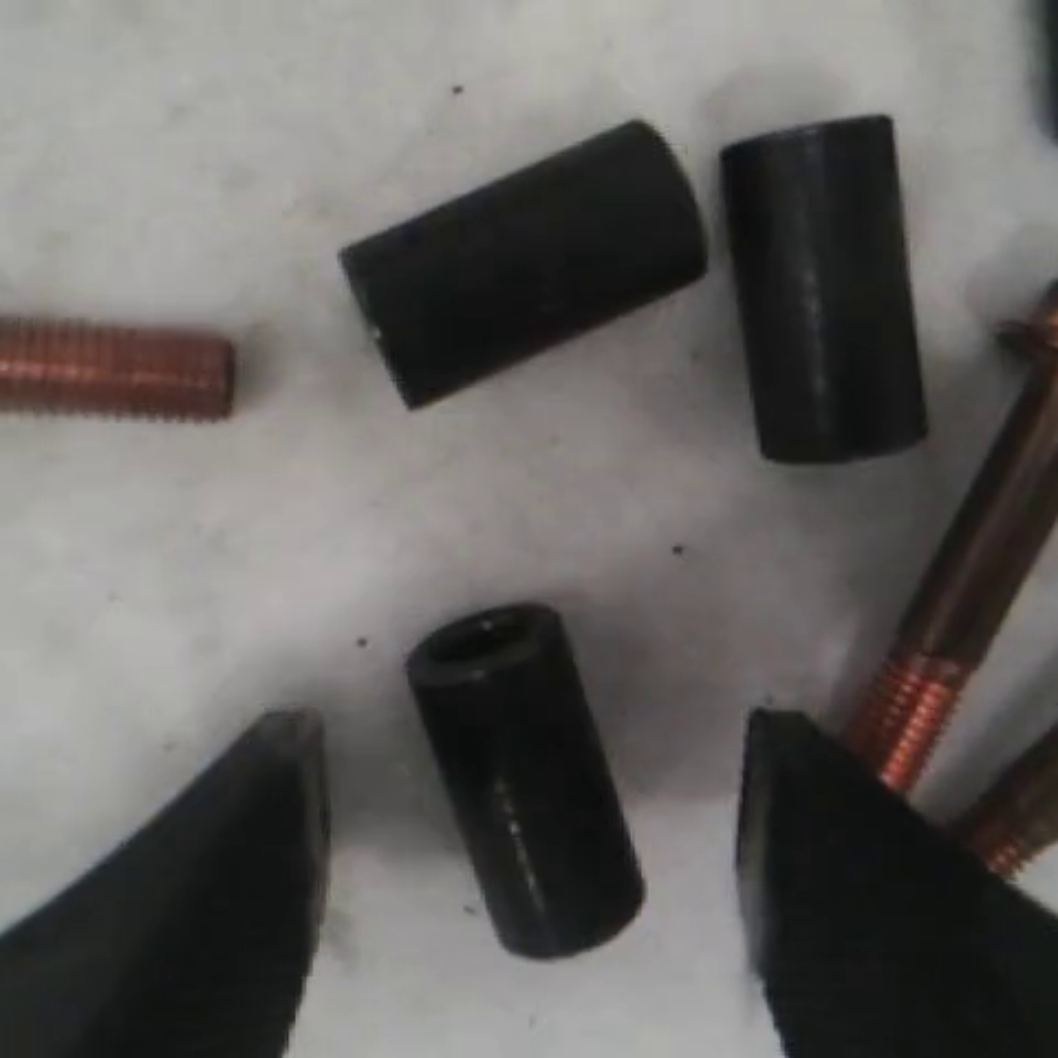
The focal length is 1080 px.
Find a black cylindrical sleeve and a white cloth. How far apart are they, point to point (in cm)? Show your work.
Black cylindrical sleeve: at (523, 783), depth ≈ 11.5 cm
White cloth: at (45, 618), depth ≈ 11.8 cm
Gap across the image ≈ 5.5 cm
Depth gap = 11.8 − 11.5 = 0.3 cm
Straight-line distance = √(gap across the image² + depth gap²) = √(5.5² + 0.3²) = 5.5 cm
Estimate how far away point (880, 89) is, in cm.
12.2
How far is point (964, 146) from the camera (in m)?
0.125
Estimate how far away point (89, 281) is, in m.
0.112
